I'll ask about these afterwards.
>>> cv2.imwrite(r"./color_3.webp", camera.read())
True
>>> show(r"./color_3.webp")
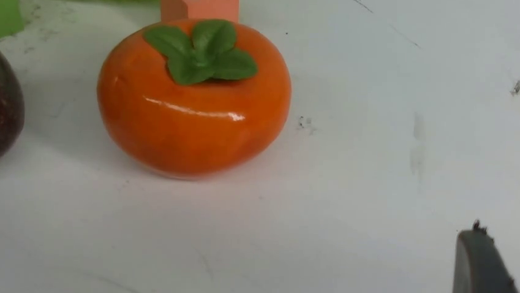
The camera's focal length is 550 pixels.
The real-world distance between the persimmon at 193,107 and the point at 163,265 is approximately 6.9 centimetres.
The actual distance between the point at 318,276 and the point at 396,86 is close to 15.1 centimetres.
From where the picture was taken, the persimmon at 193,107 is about 23.9 centimetres away.
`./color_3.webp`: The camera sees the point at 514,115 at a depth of 33.5 centimetres.
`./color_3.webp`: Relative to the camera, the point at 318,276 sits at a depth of 24.4 centimetres.
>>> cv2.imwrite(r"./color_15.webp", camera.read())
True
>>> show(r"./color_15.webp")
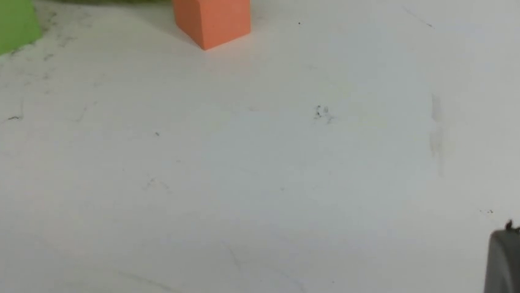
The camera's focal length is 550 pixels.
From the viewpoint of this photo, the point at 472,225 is 26.0 centimetres away.
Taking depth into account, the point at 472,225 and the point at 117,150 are 18.1 centimetres apart.
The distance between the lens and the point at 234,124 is 30.7 centimetres.
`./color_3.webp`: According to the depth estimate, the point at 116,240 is 25.1 centimetres from the camera.
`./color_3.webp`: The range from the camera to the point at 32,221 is 25.5 centimetres.
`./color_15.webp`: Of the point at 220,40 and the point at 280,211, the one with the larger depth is the point at 220,40.
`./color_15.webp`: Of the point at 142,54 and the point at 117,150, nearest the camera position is the point at 117,150.
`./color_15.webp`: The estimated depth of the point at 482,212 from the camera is 26.5 centimetres.
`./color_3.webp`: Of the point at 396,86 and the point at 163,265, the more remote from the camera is the point at 396,86.
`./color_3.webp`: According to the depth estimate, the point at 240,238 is 25.6 centimetres from the camera.
